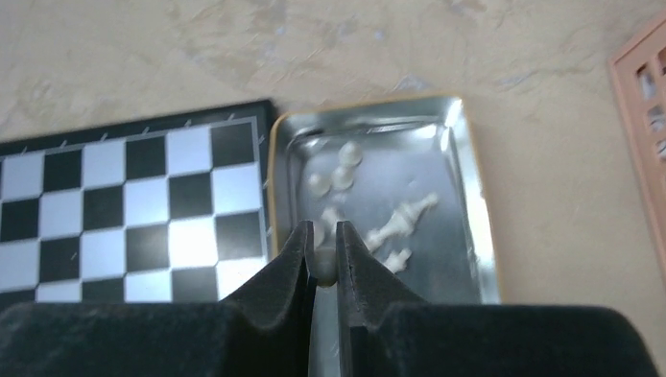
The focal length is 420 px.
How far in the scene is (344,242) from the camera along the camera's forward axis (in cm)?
11.8

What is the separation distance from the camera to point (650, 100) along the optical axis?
0.253 metres

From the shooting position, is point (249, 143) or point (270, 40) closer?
point (249, 143)

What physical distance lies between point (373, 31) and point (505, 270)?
19.3 centimetres

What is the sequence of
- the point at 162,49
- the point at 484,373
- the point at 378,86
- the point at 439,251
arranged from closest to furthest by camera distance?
the point at 484,373
the point at 439,251
the point at 378,86
the point at 162,49

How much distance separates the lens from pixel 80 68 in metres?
0.330

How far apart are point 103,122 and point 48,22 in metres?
0.111

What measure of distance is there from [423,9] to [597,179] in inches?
6.73

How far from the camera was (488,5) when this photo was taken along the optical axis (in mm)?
307

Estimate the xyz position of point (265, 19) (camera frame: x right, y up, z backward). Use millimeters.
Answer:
(-53, 131, -323)

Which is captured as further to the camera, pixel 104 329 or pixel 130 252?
pixel 130 252

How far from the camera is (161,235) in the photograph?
27.5 centimetres

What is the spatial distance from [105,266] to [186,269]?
0.057 m

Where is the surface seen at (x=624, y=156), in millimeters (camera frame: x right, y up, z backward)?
(192, 21, -274)

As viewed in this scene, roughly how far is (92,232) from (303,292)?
250 millimetres

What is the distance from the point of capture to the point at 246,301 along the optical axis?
77 millimetres

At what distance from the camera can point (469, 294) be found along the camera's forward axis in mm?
259

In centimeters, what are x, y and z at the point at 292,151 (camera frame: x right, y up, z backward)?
(-2.8, 2.6, -29.0)

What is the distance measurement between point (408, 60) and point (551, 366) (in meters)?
0.295

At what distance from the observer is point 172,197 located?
0.281 meters

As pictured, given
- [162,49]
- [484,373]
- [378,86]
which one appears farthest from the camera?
[162,49]

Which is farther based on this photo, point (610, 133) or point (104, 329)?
point (610, 133)

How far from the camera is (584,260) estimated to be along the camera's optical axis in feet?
0.860
